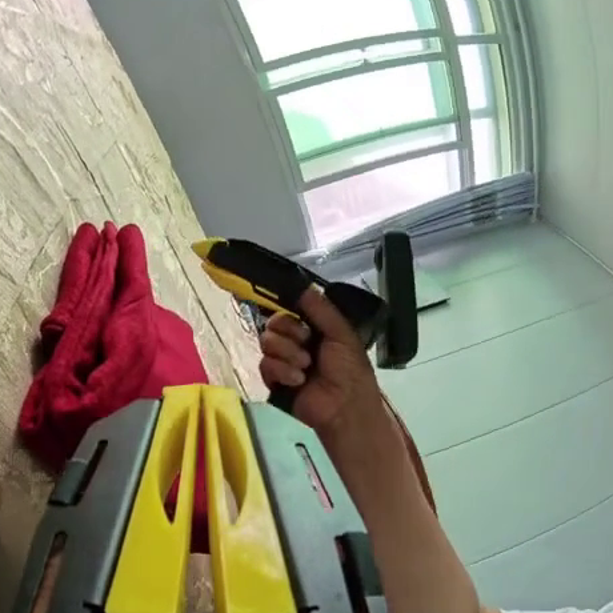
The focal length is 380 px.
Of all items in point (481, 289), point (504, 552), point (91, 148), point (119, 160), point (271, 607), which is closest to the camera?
point (271, 607)

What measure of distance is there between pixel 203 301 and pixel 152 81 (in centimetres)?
166.7

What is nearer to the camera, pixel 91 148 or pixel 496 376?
pixel 91 148

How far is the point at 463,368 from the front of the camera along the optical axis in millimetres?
2186

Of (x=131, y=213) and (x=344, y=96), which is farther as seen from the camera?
(x=344, y=96)

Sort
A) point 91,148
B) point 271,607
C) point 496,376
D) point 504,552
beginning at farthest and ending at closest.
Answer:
point 496,376, point 504,552, point 91,148, point 271,607

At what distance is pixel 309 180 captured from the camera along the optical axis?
2.762 m

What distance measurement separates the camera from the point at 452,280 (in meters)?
2.834

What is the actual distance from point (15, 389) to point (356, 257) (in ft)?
9.762

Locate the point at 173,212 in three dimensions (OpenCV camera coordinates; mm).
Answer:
(-441, -342, 1258)

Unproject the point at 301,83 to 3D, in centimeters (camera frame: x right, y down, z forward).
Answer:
(5.1, -148.8, 237.3)

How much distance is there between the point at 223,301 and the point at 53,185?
4.013ft

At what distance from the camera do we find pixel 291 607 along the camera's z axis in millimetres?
55

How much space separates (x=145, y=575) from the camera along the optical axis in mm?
52

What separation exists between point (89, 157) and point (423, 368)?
2.073 m

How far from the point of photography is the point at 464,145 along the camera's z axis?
2967mm

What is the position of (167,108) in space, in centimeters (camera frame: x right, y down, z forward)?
(-75.4, -124.6, 208.3)

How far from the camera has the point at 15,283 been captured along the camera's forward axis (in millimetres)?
264

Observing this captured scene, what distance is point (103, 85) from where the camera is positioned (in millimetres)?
921

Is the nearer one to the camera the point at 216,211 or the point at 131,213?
the point at 131,213

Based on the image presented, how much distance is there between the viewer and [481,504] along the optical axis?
153.9 cm

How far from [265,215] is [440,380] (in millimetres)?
1601

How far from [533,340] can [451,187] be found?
5.117 ft
